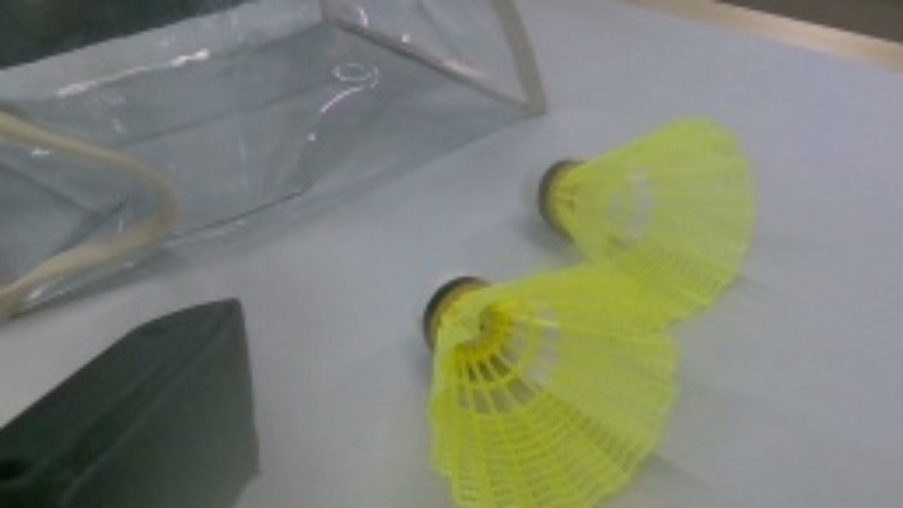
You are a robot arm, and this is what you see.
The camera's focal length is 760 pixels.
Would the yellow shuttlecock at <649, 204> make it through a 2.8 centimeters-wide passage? No.
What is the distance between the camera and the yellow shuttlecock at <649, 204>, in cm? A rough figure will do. 26 centimeters.
